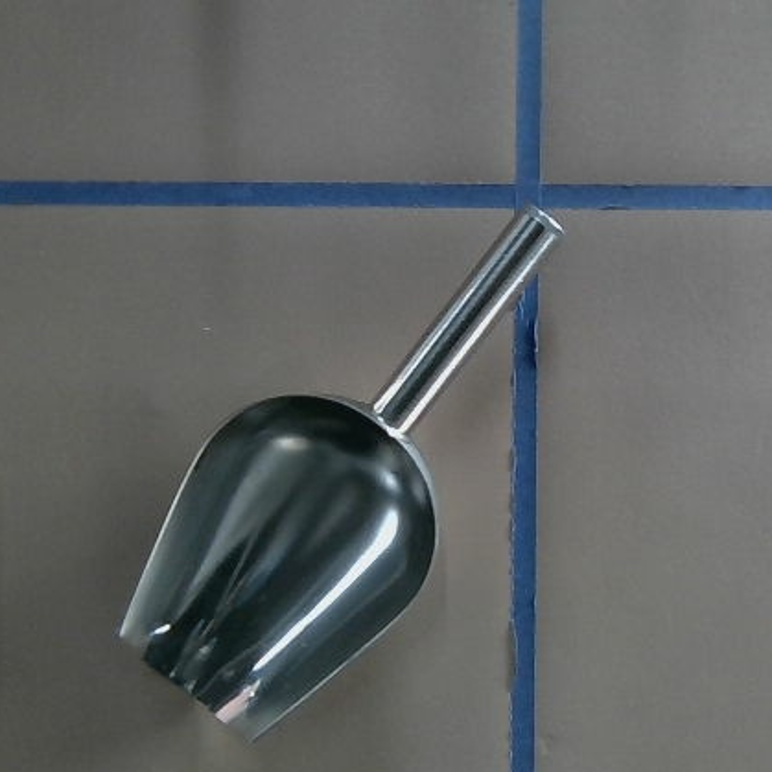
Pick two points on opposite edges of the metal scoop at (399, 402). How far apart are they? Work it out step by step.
Real size ≈ 23.3 cm
Endpoints: (181, 686), (544, 215)
Apparent size = √((544 − 181)² + (686 − 215)²) = 595 px
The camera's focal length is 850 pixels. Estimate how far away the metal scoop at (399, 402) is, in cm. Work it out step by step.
Distance from the camera = focal length × real size / apparent size = 850 × 23.3 / 595 = 33.3 cm
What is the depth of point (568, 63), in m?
0.357
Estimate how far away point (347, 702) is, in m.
0.361
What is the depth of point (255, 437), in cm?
32.2
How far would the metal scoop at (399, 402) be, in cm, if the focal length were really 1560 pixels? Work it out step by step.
Distance from the camera = focal length × real size / apparent size = 1560 × 23.3 / 595 = 61.1 cm
